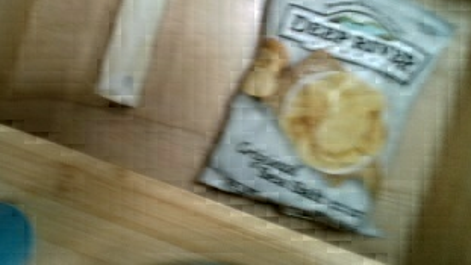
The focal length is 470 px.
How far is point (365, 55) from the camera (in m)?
0.327
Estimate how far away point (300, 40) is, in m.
0.334
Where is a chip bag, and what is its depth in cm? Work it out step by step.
Position in the image: (352, 46)
Endpoints: (252, 69), (403, 124)
Apparent span = √((403 - 252)² + (124 - 69)²) = 161 px
Physical span ≈ 11.5 cm
Depth = focal length · physical span / apparent span = 470 · 11.5 / 161 = 33.6 cm
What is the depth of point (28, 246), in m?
0.258
